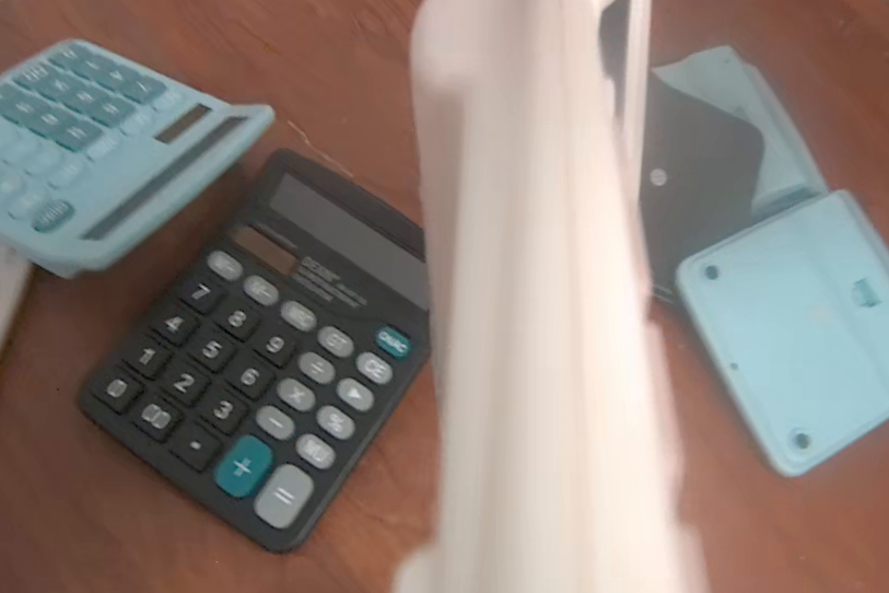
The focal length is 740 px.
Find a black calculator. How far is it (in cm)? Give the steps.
Position in the image: (256, 380)
Endpoints: (182, 277), (387, 418)
Size in the image = √((387 − 182)² + (418 − 277)²) = 249 px
Real size ≈ 11.6 cm
Distance = focal length × real size / size in the image = 740 × 11.6 / 249 = 34.5 cm
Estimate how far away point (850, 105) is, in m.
0.542
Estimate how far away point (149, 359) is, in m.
0.328
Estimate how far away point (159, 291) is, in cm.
36.4
